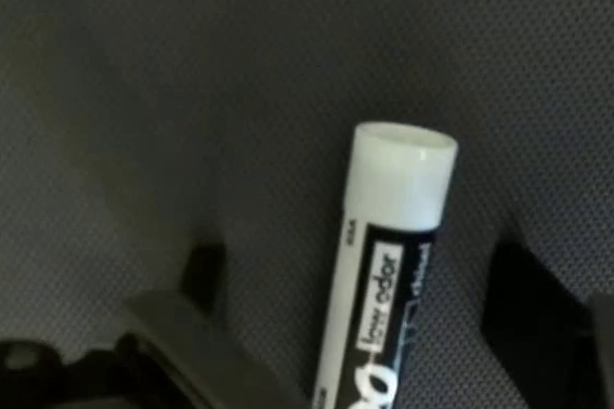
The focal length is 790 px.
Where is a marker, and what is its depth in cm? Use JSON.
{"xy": [381, 297], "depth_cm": 14.7}
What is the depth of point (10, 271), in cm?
16.2
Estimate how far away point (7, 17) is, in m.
0.149
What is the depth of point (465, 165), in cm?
16.1
